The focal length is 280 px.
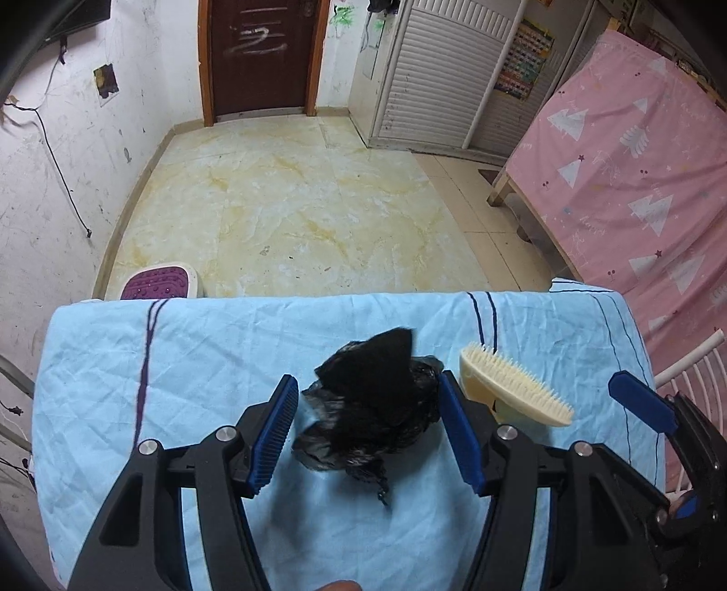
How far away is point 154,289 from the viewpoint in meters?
0.843

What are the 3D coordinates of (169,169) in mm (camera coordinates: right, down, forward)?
(-1243, -892, 1279)

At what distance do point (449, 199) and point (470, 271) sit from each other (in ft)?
1.757

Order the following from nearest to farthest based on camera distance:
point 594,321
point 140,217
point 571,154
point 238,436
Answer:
point 238,436, point 594,321, point 571,154, point 140,217

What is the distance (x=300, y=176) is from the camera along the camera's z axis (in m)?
1.377

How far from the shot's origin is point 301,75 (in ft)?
4.970

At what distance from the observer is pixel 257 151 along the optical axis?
4.773ft

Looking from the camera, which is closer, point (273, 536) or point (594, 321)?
point (273, 536)

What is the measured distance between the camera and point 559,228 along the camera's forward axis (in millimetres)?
1117

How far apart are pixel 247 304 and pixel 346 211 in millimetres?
1237

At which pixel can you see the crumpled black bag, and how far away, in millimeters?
(373, 409), 106 millimeters

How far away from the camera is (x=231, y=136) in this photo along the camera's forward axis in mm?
1528

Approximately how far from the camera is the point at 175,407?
0.112 m

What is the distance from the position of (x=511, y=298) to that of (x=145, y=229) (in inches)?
60.50

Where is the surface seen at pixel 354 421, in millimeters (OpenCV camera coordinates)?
(-4, 44, 104)

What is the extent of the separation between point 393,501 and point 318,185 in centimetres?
147.8

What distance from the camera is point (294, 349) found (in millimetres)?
141
